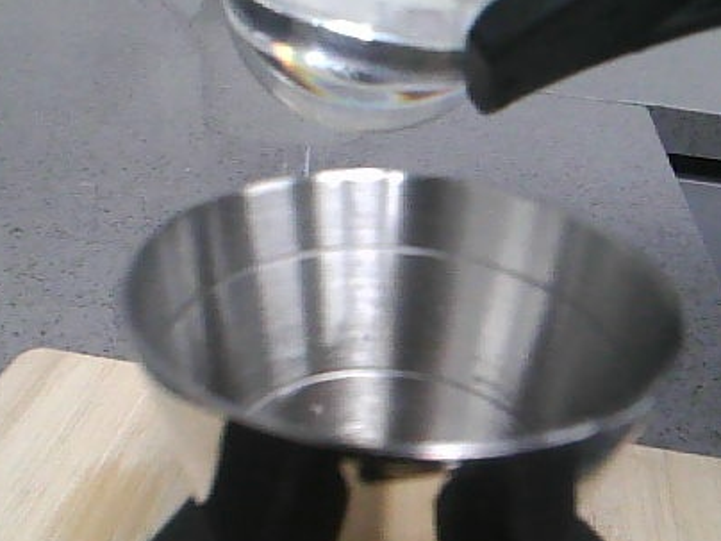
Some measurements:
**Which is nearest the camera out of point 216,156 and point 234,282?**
Point 234,282.

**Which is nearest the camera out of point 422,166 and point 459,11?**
Point 459,11.

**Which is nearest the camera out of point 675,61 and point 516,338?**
Point 516,338.

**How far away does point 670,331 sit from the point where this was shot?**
~9.4 centimeters.

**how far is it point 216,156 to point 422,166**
~13.1 centimeters.

